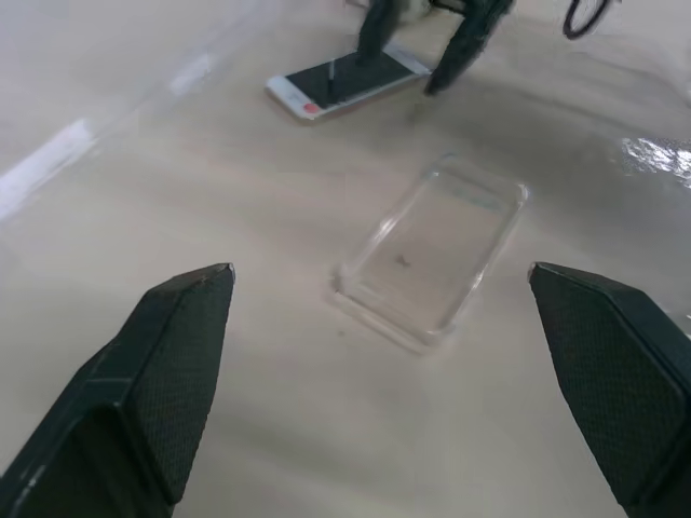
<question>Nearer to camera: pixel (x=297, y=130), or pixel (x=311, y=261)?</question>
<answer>pixel (x=311, y=261)</answer>
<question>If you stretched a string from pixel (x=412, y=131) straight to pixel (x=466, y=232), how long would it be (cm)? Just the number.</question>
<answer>9.1</answer>
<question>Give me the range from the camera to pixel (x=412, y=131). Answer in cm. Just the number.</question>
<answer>28.4</answer>
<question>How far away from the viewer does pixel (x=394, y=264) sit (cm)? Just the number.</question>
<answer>21.7</answer>
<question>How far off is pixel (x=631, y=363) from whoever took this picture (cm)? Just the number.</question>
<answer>6.4</answer>
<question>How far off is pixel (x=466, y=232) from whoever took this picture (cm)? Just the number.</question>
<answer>23.2</answer>
